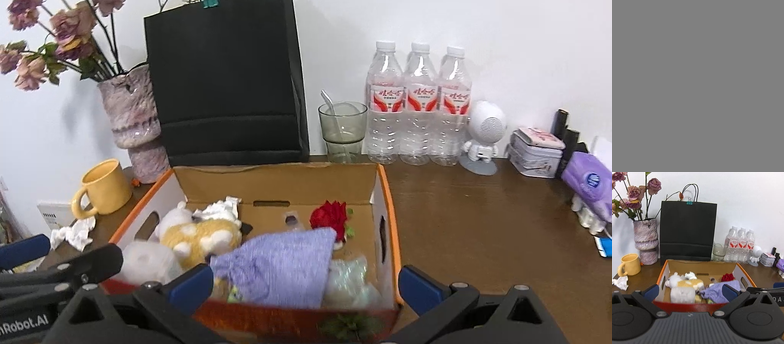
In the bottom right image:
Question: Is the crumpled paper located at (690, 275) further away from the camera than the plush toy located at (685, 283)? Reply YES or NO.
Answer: YES

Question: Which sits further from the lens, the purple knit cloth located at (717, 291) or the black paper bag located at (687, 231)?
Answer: black paper bag

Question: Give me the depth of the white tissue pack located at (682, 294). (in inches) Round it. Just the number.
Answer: 9

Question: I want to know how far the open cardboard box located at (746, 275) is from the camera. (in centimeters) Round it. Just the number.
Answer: 37

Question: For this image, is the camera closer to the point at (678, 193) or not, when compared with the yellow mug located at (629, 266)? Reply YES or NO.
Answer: NO

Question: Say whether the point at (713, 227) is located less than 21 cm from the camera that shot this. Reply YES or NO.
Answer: NO

